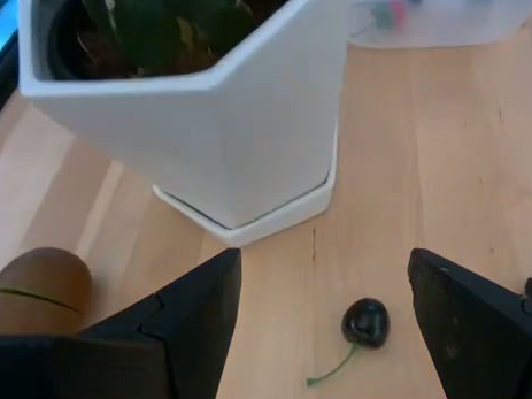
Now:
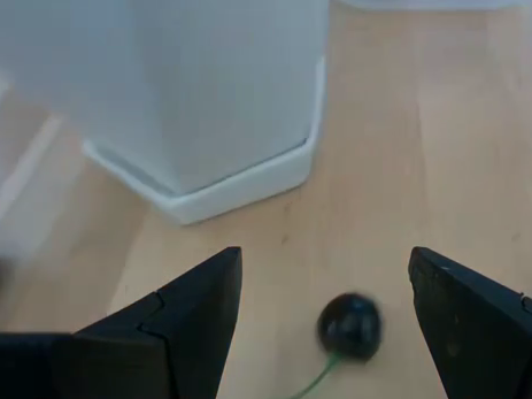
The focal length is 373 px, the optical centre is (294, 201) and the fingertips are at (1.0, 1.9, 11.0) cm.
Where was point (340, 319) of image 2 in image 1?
[358, 318]
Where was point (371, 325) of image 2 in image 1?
[381, 322]
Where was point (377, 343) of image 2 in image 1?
[386, 335]
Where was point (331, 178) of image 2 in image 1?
[347, 206]
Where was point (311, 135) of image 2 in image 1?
[330, 176]
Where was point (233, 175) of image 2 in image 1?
[272, 211]
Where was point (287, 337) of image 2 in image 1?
[320, 332]
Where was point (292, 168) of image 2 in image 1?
[316, 202]
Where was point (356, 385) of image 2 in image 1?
[371, 368]
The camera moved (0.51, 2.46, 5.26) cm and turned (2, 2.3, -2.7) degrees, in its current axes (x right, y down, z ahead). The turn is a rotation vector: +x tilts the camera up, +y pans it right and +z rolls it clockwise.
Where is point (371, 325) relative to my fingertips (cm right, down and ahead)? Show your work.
Match in image 1: (381, 322)
Lens distortion: small
Corrected for the turn = (381, 322) rotated by (-2, -2.3, 2.7) degrees = (360, 339)
Parallax in y = 339 - 325 = 14 px
Pixels from centre = 339 - 201 = 138 px
Depth = (focal length * move down - pixels from centre * move ahead) / parallax = (373 * 2.46 - 138 * 5.26) / 14 = (917.58 - 725.88) / 14 = 191.7 / 14 = 13.7 cm
Right of the camera = (x - centre x) * depth / focal length = (371 - 294) * 13.7 / 373 = 2.8 cm
Down from the camera = (y - centre y) * depth / focal length = (325 - 201) * 13.7 / 373 = 4.6 cm
From the fingertips = (right, down, depth) - fingertips = (2.8, 4.6, 13.7) - (1.0, 1.9, 11.0) = (1.8, 2.7, 2.7) cm
Would closing now pinch that exact spot? no
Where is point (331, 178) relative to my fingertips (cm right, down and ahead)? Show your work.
Match in image 1: (347, 206)
Lens distortion: small
Corrected for the turn = (347, 206) rotated by (-2, -2.3, 2.7) degrees = (331, 221)
Parallax in y = 221 - 178 = 43 px
Pixels from centre = 221 - 201 = 20 px
Depth = (focal length * move down - pixels from centre * move ahead) / parallax = (373 * 2.46 - 20 * 5.26) / 43 = (917.58 - 105.2) / 43 = 812.38 / 43 = 18.9 cm
Right of the camera = (x - centre x) * depth / focal length = (331 - 294) * 18.9 / 373 = 1.9 cm
Down from the camera = (y - centre y) * depth / focal length = (178 - 201) * 18.9 / 373 = -1.2 cm
From the fingertips = (right, down, depth) - fingertips = (1.9, -1.2, 18.9) - (1.0, 1.9, 11.0) = (0.9, -3.1, 7.9) cm
Would closing now pinch that exact spot? no
